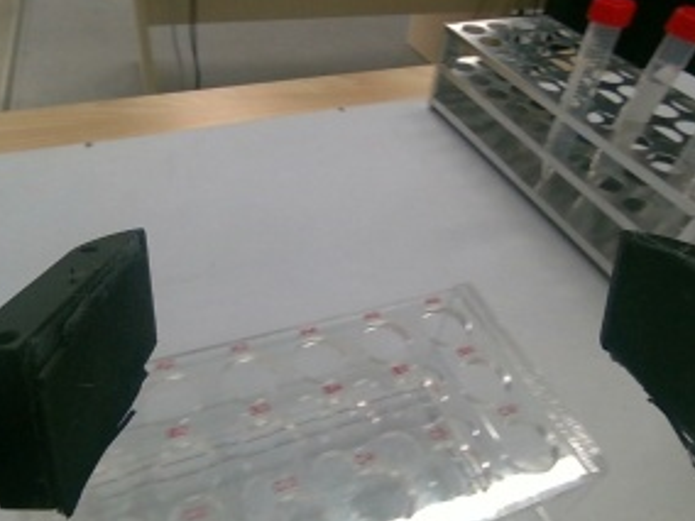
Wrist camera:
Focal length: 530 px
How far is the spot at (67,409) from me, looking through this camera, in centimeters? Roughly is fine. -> Approximately 7 centimeters.
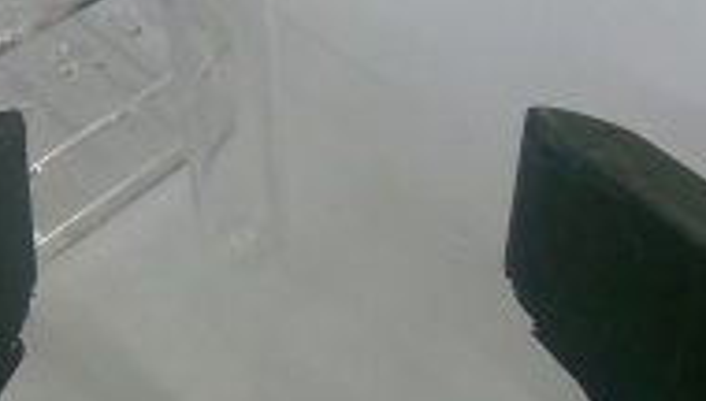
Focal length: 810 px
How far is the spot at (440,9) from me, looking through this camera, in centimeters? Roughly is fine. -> Approximately 28 centimeters.
